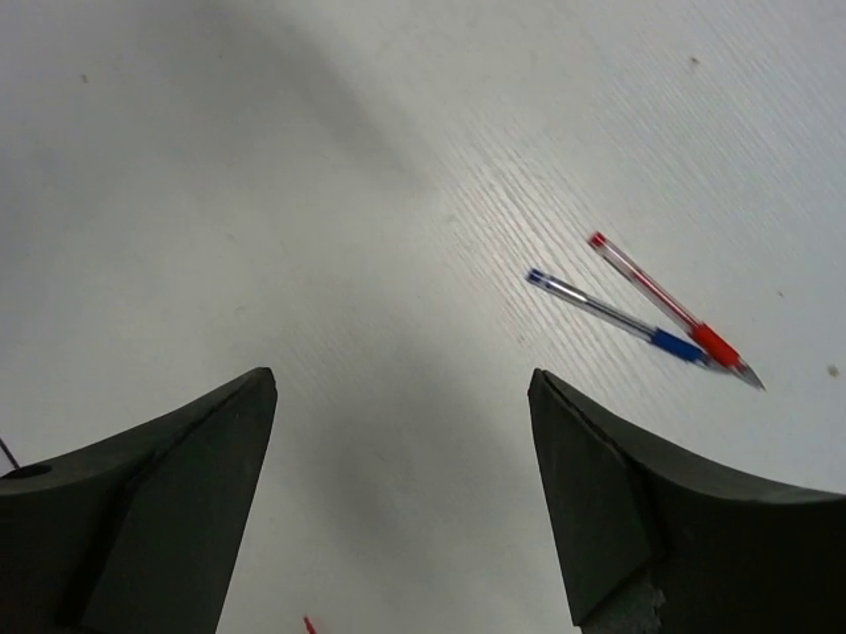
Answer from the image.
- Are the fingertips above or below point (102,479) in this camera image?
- Above.
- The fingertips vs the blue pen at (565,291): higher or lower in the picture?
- Lower.
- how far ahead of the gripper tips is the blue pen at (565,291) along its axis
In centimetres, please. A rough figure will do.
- Approximately 14 cm.
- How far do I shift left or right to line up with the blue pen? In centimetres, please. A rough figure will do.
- Right 9 cm.
